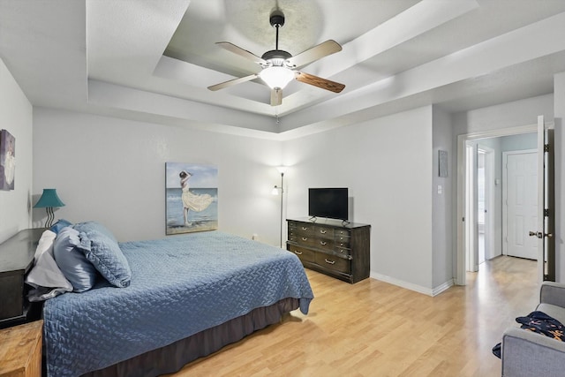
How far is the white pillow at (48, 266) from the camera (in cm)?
173.6
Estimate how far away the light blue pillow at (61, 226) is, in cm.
268.9
